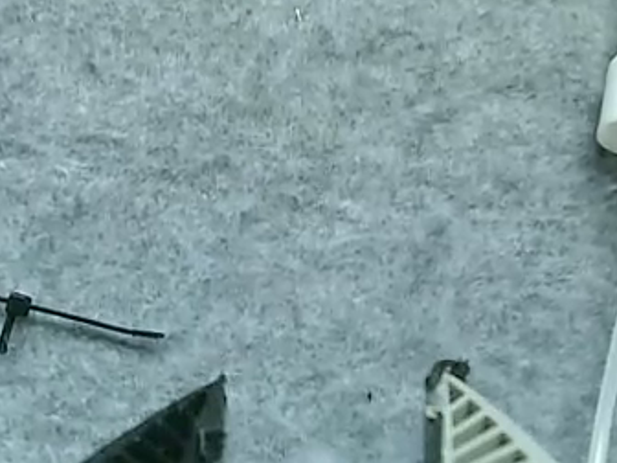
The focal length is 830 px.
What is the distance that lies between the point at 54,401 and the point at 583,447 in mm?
116

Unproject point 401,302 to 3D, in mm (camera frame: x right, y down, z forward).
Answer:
(21, 16, 186)

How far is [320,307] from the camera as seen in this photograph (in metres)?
0.186

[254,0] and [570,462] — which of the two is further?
[254,0]

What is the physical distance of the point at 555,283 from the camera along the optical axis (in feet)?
0.608

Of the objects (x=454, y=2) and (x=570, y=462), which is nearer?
(x=570, y=462)

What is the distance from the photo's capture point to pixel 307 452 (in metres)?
0.180

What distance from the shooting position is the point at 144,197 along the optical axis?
0.192 meters

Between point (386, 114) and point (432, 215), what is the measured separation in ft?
0.085

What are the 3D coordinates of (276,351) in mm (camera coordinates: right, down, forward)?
(-7, 27, 184)

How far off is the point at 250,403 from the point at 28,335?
0.177ft

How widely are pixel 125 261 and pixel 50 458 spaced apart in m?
0.048

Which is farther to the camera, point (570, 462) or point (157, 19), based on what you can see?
point (157, 19)

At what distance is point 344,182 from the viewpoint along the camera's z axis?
19.1 cm

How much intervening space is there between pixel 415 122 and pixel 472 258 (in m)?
0.034

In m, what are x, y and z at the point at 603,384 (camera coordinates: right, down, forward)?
(0.063, 0.033, 0.180)

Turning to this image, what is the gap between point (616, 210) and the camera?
0.618 feet

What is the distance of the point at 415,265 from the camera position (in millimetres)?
187

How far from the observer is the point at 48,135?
0.196 meters

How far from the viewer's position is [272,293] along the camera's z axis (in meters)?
0.187
